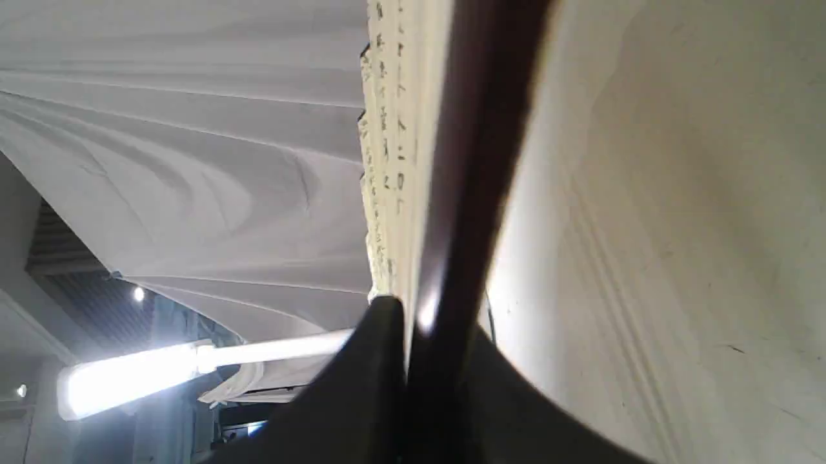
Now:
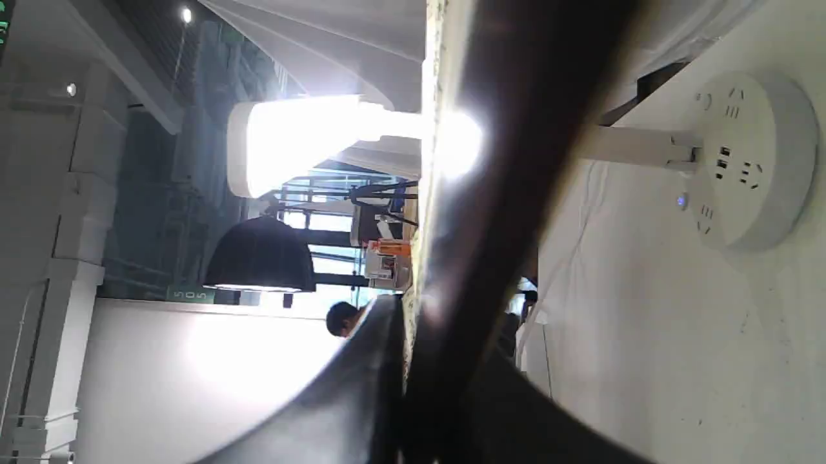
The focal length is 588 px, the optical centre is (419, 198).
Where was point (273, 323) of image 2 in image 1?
out of view
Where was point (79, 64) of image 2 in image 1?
[31, 363]
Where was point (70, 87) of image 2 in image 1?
[20, 389]
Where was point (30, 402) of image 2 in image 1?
out of view
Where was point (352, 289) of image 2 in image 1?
out of view
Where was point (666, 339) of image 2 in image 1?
out of view
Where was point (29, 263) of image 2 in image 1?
out of view
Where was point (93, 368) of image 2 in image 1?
out of view
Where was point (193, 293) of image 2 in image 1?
out of view
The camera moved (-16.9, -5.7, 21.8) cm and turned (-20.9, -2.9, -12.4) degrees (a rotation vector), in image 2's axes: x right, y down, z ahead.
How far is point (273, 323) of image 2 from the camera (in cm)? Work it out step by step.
Match in image 1: out of view, so can't triangulate
Depth by eye ≈ 421.4 cm
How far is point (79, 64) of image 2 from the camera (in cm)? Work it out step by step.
Match in image 1: (31, 363)
Lens distortion: small
Without the rotation = (31, 363) rotated by (20.9, 2.9, 12.4) degrees = (73, 64)
Shift in x = 73 - 79 = -6 px, too small to triangulate
Depth by eye ≈ 404.2 cm
